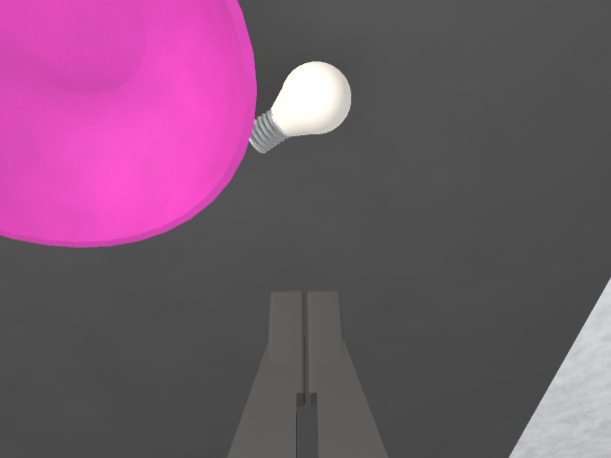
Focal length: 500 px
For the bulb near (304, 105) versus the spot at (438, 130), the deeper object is the spot at (438, 130).
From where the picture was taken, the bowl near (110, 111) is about 0.204 meters away.
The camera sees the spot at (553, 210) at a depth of 0.259 meters.
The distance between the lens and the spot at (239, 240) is 0.263 meters.
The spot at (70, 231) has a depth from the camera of 0.195 meters.
